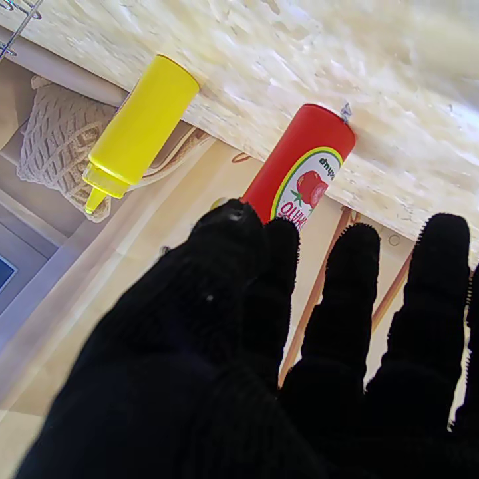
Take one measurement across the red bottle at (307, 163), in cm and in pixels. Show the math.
Real size: about 4.4 cm
Endpoints: (276, 144), (332, 180)
Apparent size = sqrt((332 - 276)^2 + (180 - 144)^2) = 67 px
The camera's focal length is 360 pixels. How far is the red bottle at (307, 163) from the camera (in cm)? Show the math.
Depth = focal length * real size / apparent size = 360 * 4.4 / 67 = 23.6 cm
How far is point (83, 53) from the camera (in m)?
0.496
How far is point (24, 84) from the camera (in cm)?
62.8
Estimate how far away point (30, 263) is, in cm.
52.3
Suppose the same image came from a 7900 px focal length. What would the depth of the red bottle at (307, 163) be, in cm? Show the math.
Depth = focal length * real size / apparent size = 7900 * 4.4 / 67 = 518.8 cm
